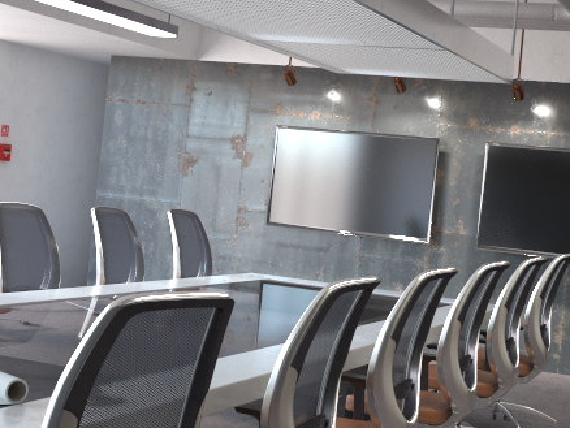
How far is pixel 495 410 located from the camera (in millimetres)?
7265

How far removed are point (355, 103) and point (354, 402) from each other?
20.1 feet

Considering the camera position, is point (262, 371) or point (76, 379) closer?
point (76, 379)

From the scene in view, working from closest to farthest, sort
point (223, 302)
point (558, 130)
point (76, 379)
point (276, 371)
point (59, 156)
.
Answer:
point (76, 379) → point (223, 302) → point (276, 371) → point (558, 130) → point (59, 156)

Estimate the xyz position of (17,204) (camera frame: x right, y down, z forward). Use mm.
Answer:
(-1524, -56, 6727)

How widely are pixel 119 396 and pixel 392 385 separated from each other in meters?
1.81

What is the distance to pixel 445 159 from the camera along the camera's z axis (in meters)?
10.4

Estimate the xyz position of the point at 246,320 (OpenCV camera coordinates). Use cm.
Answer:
(-18, 51, 565)

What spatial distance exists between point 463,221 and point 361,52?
3297mm

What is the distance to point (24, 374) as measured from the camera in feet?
12.3

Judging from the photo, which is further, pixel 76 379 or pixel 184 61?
pixel 184 61

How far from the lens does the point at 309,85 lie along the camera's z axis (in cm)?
1095

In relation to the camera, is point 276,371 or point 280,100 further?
point 280,100

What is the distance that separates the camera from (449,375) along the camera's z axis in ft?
17.3

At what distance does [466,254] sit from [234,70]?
291 cm

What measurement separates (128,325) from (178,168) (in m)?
8.85

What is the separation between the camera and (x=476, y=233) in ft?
33.7

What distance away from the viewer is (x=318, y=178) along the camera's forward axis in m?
10.8

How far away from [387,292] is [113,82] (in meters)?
4.99

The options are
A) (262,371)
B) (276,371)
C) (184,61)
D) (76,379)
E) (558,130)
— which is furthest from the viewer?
(184,61)

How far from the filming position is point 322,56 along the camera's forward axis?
25.9 feet

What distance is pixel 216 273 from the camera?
11.3 metres

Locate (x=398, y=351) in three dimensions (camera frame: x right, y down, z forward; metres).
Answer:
(0.46, 0.55, 4.66)
